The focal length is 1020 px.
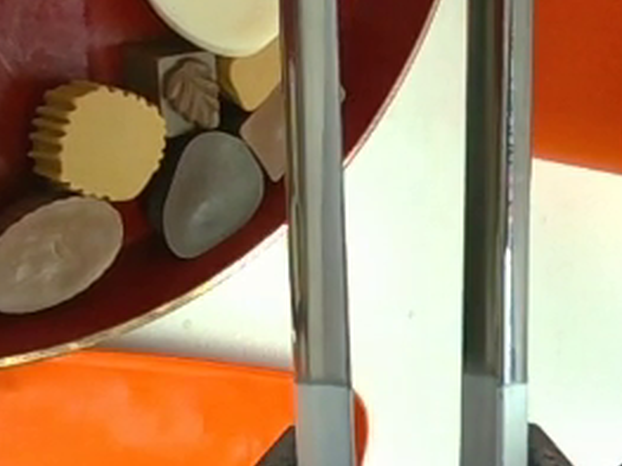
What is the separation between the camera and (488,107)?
0.105 metres

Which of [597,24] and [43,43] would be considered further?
[597,24]

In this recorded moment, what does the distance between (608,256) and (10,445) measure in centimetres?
30.1

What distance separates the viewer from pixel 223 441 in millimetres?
320

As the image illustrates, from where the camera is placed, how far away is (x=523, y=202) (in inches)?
4.18

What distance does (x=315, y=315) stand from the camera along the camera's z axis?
108 mm

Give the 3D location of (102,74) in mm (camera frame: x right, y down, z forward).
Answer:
(-51, -39, 266)

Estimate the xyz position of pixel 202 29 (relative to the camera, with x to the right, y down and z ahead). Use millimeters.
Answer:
(-25, -49, 258)

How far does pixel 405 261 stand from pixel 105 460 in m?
0.133

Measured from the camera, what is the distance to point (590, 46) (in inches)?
14.50

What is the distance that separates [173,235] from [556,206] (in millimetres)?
215

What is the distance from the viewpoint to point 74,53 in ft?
0.852

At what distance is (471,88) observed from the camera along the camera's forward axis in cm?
10.6

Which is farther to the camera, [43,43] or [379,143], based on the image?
[379,143]

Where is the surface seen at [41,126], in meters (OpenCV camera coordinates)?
(-0.062, -0.024, 0.249)

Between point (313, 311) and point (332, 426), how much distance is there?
12 millimetres

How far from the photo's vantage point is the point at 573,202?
1.441 ft

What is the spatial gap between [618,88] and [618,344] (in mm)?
178

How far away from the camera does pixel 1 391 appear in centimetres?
26.5

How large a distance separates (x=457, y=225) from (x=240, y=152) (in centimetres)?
13.2
